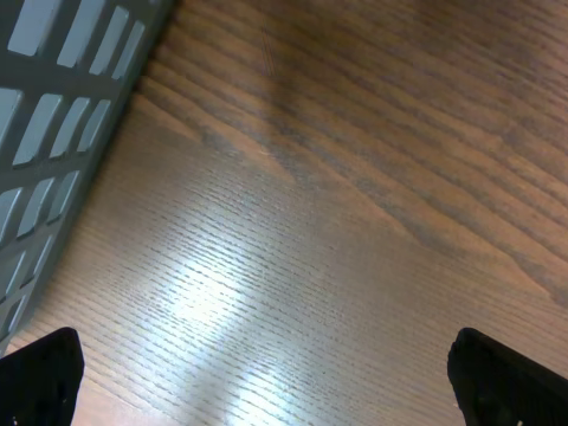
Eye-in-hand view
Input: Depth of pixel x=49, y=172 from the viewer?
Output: Approximately 0.146 m.
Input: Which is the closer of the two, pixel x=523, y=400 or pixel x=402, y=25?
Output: That would be pixel x=523, y=400.
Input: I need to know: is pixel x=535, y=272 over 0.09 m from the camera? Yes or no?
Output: Yes.
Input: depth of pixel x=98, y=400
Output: 0.251 m from the camera.
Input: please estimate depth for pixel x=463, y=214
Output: About 0.221 m from the camera.
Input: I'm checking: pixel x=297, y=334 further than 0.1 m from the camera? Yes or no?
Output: Yes.
